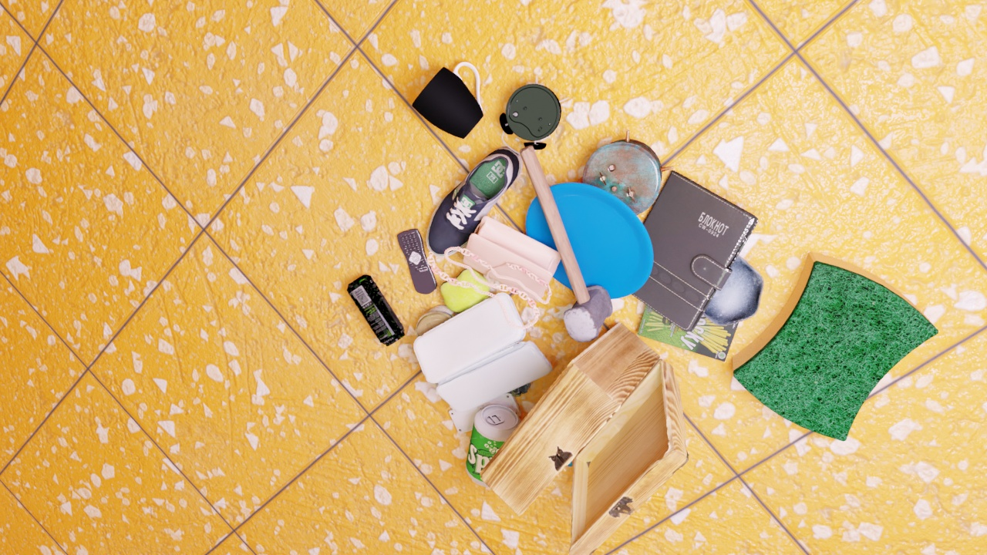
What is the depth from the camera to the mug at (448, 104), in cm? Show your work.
Edge pixels: (474, 66), (428, 121)
Actual span across the view: about 11.8 cm
Apparent span = sqrt((474 - 428)^2 + (121 - 66)^2) = 72 px
Focal length: about 710 px
Distance = focal length * actual span / apparent span = 710 * 11.8 / 72 = 116.4 cm
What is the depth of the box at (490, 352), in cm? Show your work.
Edge pixels: (425, 378), (524, 326)
Actual span across the view: about 19.7 cm
Apparent span = sqrt((524 - 425)^2 + (378 - 326)^2) = 112 px
Distance = focal length * actual span / apparent span = 710 * 19.7 / 112 = 124.9 cm
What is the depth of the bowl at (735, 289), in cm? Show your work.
Edge pixels: (749, 264), (714, 322)
Actual span across the view: about 10.8 cm
Apparent span = sqrt((749 - 714)^2 + (322 - 264)^2) = 68 px
Distance = focal length * actual span / apparent span = 710 * 10.8 / 68 = 112.8 cm
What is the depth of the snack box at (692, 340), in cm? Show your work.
Edge pixels: (641, 317), (731, 342)
Actual span across the view: about 15.5 cm
Apparent span = sqrt((731 - 641)^2 + (342 - 317)^2) = 93 px
Distance = focal length * actual span / apparent span = 710 * 15.5 / 93 = 118.3 cm
